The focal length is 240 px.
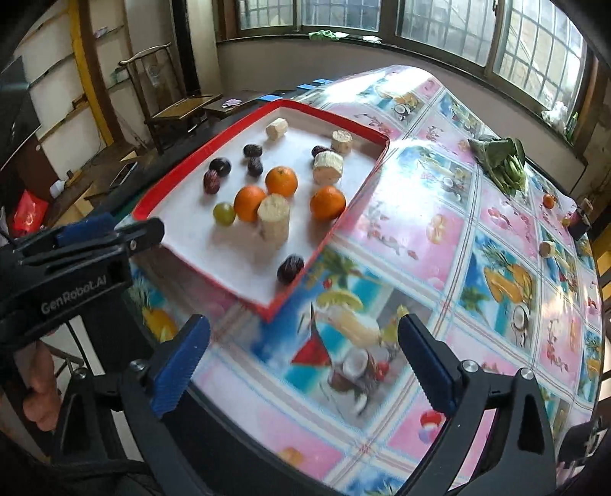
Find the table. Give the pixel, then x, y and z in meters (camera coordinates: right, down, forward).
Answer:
[439, 267], at (0.141, 0.017, 0.213)

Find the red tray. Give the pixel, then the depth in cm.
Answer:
[304,232], 23.1 cm

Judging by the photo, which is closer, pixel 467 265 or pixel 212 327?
pixel 212 327

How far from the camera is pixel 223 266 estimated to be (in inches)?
8.21

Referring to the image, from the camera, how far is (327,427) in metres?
0.14

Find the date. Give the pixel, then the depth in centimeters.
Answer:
(290, 269), 19.4 centimeters

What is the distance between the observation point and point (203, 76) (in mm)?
1313

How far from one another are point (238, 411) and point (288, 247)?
15.2 centimetres

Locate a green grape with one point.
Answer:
(224, 214)

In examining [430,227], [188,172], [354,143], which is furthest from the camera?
[354,143]

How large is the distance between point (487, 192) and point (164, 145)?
188.8cm

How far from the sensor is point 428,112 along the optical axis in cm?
38.6

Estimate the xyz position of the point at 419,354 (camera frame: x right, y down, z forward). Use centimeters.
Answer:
(4.9, 4.3, 8.3)

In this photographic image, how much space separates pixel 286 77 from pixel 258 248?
5.355 ft

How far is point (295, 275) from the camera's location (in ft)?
0.63

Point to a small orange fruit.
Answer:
(549, 200)

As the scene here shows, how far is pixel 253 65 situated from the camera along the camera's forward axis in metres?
1.33

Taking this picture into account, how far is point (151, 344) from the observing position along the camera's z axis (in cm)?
16.0

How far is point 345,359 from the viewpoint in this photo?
167mm

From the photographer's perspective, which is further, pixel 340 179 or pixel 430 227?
pixel 340 179

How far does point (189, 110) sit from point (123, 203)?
1261 mm

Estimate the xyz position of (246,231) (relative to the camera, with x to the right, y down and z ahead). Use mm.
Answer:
(-56, -20, 230)
